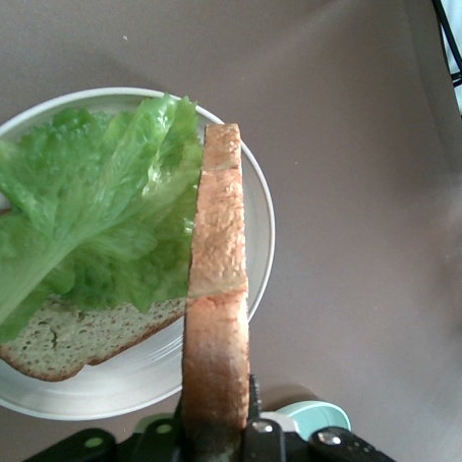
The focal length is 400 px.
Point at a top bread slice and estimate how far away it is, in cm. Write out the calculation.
Position in the image: (216, 336)
Endpoints: (187, 305), (246, 305)
Span in the image = 246 - 187 = 59 px
True span ≈ 1.7 cm
Depth = focal length * true span / span in the image = 400 * 1.7 / 59 = 11.5 cm
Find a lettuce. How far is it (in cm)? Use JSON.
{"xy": [98, 185], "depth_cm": 18.9}
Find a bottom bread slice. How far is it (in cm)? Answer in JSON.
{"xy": [64, 338], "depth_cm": 22.0}
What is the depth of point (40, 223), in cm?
17.5
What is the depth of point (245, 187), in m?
0.29
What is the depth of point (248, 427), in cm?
11.6
